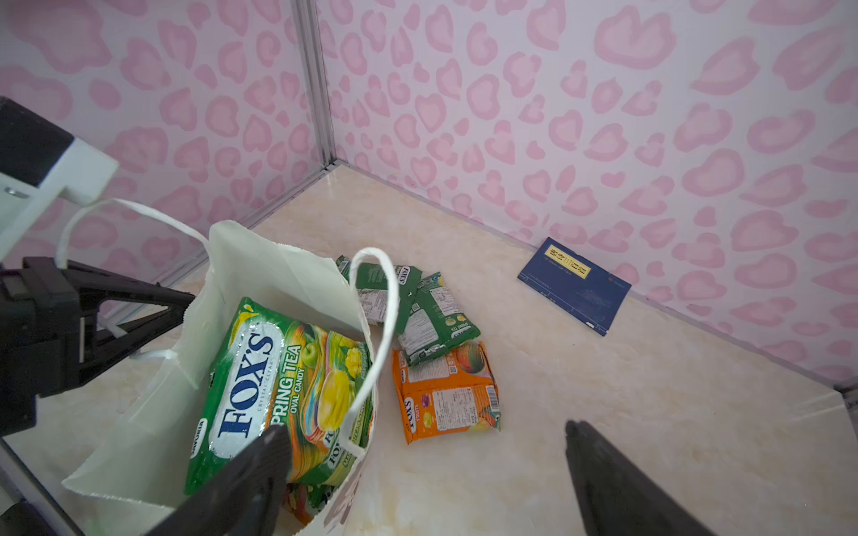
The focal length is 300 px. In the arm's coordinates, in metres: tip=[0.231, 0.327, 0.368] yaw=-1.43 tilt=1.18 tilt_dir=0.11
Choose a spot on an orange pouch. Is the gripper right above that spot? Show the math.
Orange pouch: pixel (446, 403)
Where the gripper would land: (402, 519)
Offset right in the picture ≈ 0.055 m
Offset up in the picture ≈ 0.118 m
Picture right, in the arm's axes = (cos(yaw), sin(yaw)) = (cos(-1.43), sin(-1.43)) = (0.140, -0.990)
Picture up, in the arm's axes = (-sin(yaw), cos(yaw)) = (0.990, 0.140)
Move = offset right × picture right + offset up × picture up = 0.055 × (0.140, -0.990) + 0.118 × (0.990, 0.140) = (0.125, -0.038) m
New position = tip + move = (0.231, 0.327) + (0.125, -0.038) = (0.356, 0.289) m
Length of the move = √(0.125² + (-0.038)²) = 0.131 m
Lined up (within 0.02 m)? 0.131 ≥ 0.02, so no
